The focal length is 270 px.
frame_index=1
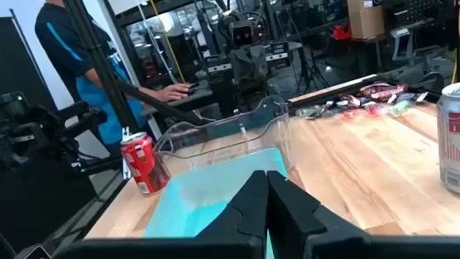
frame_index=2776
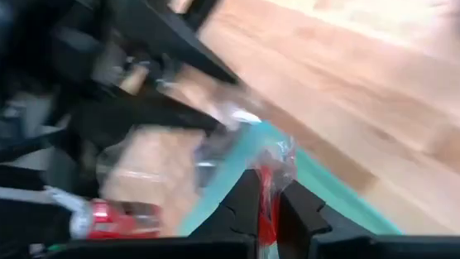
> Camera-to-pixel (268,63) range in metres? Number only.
0.42
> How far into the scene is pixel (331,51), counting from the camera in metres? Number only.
0.35
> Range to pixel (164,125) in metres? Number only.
0.17
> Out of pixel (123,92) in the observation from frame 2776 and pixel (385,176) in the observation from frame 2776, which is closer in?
pixel (123,92) in the observation from frame 2776
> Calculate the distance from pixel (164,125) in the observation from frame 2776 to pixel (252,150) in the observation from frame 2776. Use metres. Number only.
0.18
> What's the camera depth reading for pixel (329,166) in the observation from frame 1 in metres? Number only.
0.45
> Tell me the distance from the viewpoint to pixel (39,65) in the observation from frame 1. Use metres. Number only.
2.18
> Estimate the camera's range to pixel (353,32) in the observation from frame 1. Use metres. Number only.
2.56
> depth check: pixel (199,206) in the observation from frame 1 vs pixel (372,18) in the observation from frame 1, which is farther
pixel (372,18) in the observation from frame 1
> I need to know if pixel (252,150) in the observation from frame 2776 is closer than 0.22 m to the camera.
No.
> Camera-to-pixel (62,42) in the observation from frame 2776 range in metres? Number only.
0.15
